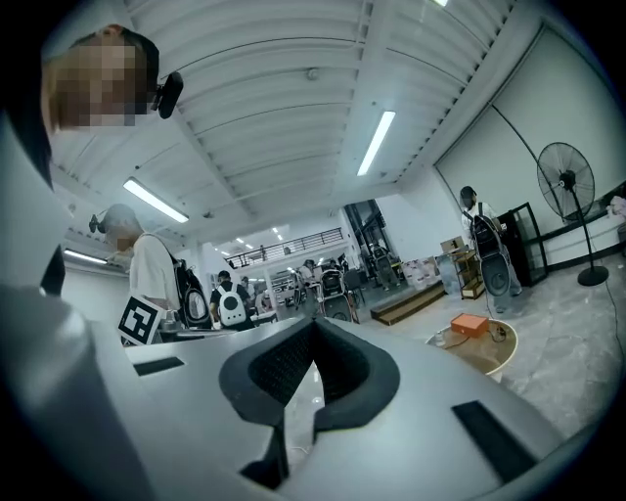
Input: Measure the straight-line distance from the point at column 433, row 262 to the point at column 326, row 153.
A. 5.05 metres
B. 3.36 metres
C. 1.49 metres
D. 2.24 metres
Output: B.
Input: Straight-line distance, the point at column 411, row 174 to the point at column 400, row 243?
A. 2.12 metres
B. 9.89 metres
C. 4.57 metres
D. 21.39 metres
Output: A.
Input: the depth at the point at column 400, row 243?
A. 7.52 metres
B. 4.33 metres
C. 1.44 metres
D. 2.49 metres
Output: B.
